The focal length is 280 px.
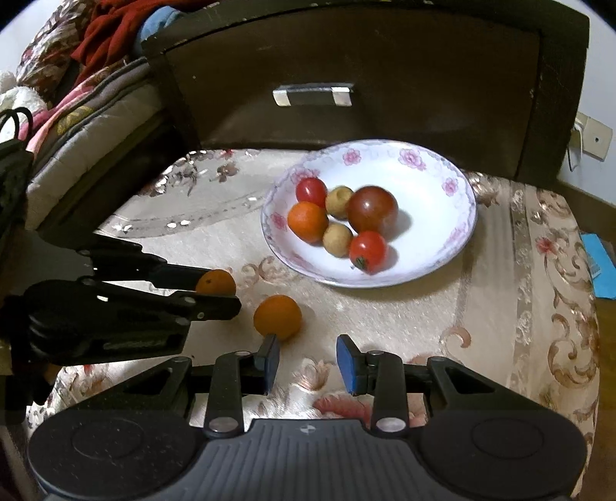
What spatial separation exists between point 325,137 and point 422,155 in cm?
12.2

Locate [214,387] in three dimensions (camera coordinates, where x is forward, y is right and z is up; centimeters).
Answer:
(7.1, -2.6, -3.2)

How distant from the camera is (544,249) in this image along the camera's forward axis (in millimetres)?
191

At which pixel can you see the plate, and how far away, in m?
(435, 177), 0.242 m

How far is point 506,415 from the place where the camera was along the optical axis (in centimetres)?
5.0

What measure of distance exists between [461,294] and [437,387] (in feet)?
0.470

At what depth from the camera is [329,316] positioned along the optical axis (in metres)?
0.207

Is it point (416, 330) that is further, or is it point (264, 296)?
point (264, 296)

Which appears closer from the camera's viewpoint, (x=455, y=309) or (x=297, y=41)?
(x=455, y=309)

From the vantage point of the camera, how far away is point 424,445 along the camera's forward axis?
0.047 meters

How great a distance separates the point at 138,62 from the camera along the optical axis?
12.20 inches

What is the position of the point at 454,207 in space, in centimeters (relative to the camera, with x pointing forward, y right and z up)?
(21.5, 12.3, 5.4)

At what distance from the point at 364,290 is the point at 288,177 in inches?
5.44

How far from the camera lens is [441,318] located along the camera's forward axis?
184 mm

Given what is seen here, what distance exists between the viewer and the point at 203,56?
0.272m

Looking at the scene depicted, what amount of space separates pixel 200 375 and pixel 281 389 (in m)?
0.110

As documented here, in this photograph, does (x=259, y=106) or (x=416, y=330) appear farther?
(x=259, y=106)

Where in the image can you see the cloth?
(385, 316)

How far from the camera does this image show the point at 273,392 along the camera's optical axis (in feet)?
0.593
